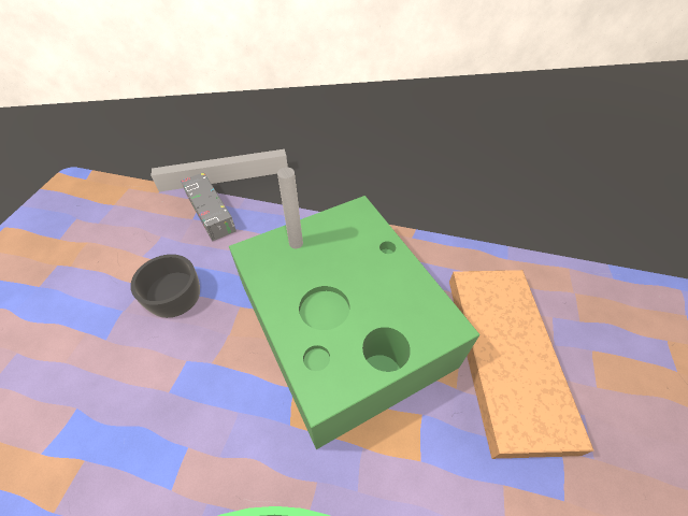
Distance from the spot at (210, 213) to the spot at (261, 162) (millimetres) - 88 millimeters
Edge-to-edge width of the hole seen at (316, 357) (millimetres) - 17 millimeters
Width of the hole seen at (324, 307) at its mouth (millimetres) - 34 millimeters
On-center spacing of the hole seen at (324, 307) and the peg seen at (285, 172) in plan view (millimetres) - 60 millimeters
